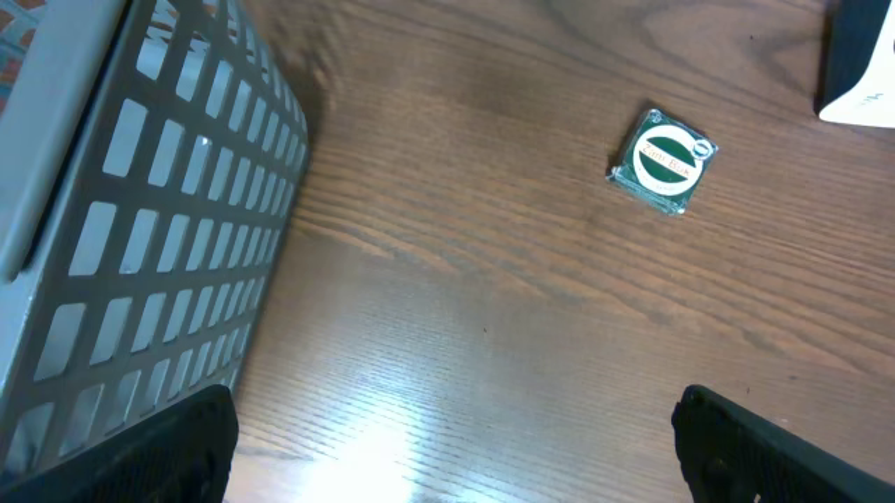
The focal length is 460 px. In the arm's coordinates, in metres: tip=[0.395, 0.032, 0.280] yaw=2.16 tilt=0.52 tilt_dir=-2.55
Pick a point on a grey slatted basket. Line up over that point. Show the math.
Grey slatted basket: pixel (160, 196)
Spot straight below the gripper: (450, 315)
Gap right in the picture ≈ -0.120 m
Gap up in the picture ≈ 0.062 m
Picture right, in the arm's axes = (cos(yaw), sin(yaw)) = (cos(2.16), sin(2.16)) = (-0.556, 0.831)
Picture up, in the arm's axes = (-sin(yaw), cos(yaw)) = (-0.831, -0.556)
Move = gap right × picture right + gap up × picture up = -0.120 × (-0.556, 0.831) + 0.062 × (-0.831, -0.556) = (0.015, -0.134) m
Goal = tip + move = (0.395, 0.032) + (0.015, -0.134) = (0.410, -0.102) m
Length of the move = √(0.015² + (-0.134)²) = 0.135 m
Lined up to begin with (within 0.02 m)? 0.135 ≥ 0.02, so no
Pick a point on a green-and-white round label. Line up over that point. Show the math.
Green-and-white round label: pixel (669, 152)
Spot straight below the gripper: (450, 315)
Gap right in the picture ≈ 0.171 m
Gap up in the picture ≈ 0.132 m
Picture right, in the arm's axes = (cos(yaw), sin(yaw)) = (cos(2.16), sin(2.16)) = (-0.556, 0.831)
Picture up, in the arm's axes = (-sin(yaw), cos(yaw)) = (-0.831, -0.556)
Move = gap right × picture right + gap up × picture up = 0.171 × (-0.556, 0.831) + 0.132 × (-0.831, -0.556) = (-0.205, 0.069) m
Goal = tip + move = (0.395, 0.032) + (-0.205, 0.069) = (0.190, 0.101) m
Length of the move = √((-0.205)² + 0.069²) = 0.216 m
Lined up to begin with (within 0.02 m)? 0.216 ≥ 0.02, so no
